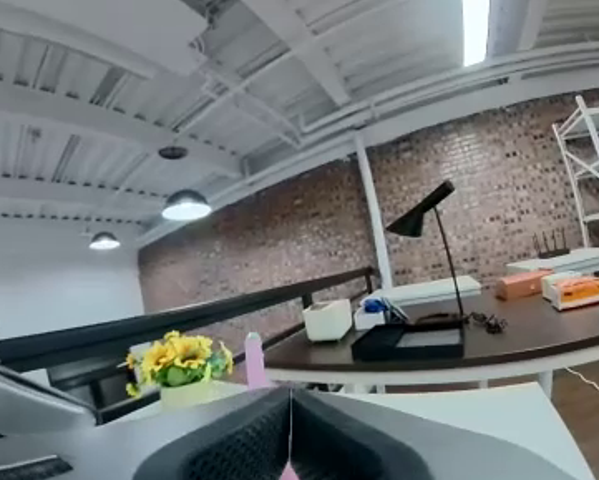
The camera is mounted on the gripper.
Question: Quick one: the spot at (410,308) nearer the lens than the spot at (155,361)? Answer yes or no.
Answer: No.

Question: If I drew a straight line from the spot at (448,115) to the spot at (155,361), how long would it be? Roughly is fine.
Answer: About 3.3 m.

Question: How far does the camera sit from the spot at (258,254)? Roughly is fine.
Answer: About 3.6 m.

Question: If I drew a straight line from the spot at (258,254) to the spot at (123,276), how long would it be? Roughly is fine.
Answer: About 3.5 m.

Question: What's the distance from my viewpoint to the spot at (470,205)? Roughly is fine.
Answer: About 2.4 m.

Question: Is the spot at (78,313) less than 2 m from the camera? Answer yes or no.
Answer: No.

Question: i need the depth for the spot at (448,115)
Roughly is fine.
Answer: About 2.5 m.

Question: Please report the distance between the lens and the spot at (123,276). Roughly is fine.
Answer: About 4.8 m.

